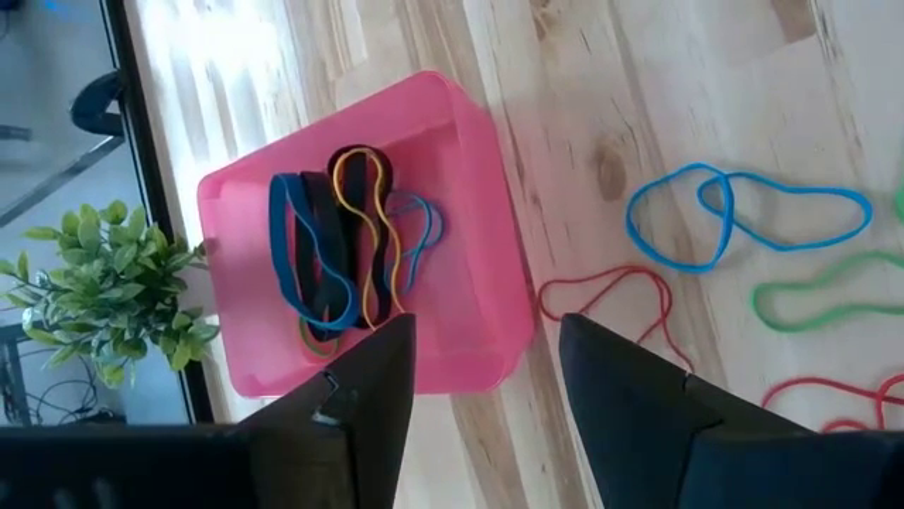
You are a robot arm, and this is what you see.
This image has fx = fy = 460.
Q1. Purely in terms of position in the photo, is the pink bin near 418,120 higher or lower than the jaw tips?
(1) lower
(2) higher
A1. (2) higher

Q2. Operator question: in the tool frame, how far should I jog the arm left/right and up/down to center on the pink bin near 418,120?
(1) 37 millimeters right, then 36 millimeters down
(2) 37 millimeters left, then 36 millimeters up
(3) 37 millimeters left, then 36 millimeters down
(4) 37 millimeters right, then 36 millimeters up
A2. (2) 37 millimeters left, then 36 millimeters up

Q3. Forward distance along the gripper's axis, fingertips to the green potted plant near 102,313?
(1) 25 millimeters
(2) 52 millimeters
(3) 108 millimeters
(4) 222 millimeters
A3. (4) 222 millimeters

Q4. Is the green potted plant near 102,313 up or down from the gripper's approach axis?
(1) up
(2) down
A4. (2) down

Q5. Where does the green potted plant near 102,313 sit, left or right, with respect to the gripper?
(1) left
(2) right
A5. (1) left

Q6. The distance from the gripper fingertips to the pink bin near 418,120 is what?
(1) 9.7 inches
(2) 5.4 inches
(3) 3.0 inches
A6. (1) 9.7 inches

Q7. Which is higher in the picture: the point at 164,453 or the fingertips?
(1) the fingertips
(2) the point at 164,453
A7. (1) the fingertips

